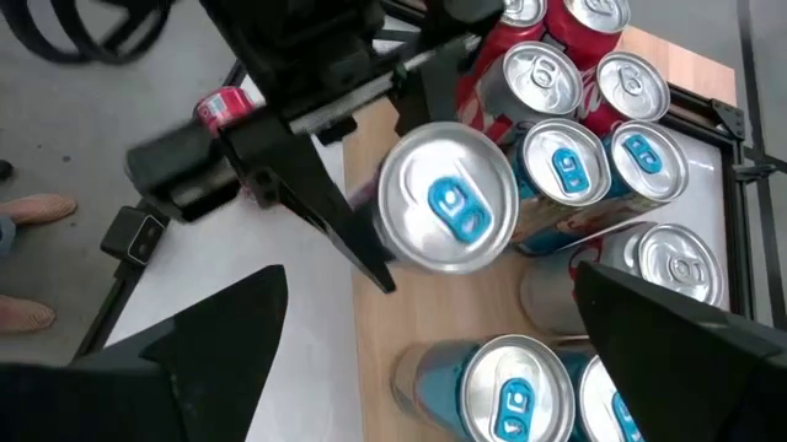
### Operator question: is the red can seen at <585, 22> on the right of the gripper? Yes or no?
Yes.

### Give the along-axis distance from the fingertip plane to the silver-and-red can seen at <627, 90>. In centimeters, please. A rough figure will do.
17

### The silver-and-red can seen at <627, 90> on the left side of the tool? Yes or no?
No.

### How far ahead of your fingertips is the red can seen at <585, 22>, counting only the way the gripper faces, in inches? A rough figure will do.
7

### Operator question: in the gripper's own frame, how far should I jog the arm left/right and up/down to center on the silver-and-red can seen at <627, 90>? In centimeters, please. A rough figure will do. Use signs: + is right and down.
[14, -4]

